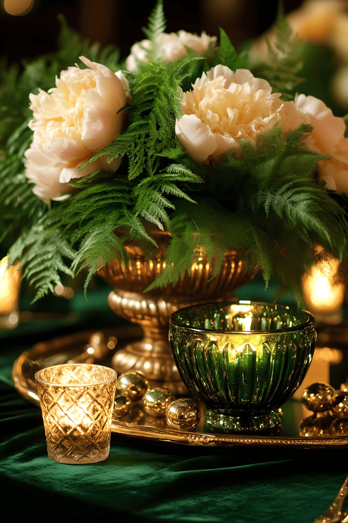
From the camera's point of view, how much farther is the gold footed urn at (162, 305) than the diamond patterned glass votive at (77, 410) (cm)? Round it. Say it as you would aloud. fourteen centimetres
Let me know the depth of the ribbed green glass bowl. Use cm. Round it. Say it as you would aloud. sixty-four centimetres
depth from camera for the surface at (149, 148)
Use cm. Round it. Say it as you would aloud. sixty-nine centimetres
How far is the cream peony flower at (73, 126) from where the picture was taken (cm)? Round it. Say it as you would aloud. sixty-nine centimetres
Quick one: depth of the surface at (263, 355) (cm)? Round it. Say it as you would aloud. sixty-four centimetres
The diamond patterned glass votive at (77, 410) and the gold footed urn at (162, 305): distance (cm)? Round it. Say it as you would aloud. seventeen centimetres
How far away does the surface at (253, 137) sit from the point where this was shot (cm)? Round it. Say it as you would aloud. sixty-eight centimetres
